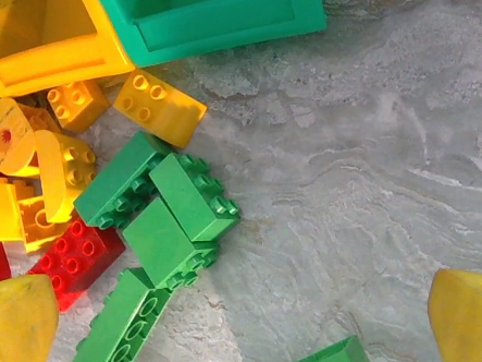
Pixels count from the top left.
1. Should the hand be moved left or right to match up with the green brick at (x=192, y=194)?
left
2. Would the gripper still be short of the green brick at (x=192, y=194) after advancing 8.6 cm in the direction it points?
yes
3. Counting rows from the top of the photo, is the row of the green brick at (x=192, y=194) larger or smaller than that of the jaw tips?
smaller
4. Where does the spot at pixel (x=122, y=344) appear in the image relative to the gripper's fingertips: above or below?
below
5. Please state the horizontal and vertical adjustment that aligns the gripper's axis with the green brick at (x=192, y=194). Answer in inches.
1.0 in left, then 2.2 in down
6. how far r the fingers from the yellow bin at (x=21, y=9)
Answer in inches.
approx. 12.6 in
